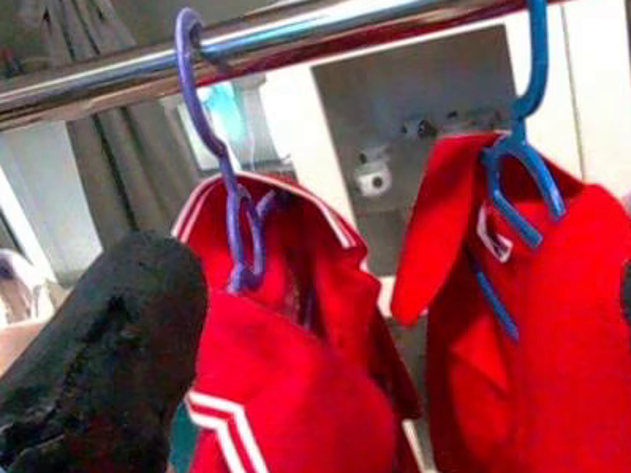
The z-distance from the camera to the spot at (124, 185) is 1245 mm.
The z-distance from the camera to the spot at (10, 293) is 361 mm.
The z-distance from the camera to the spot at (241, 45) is 218 mm.
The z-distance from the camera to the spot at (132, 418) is 75 mm.
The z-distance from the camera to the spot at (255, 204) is 309 mm.
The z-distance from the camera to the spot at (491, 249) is 277 mm.
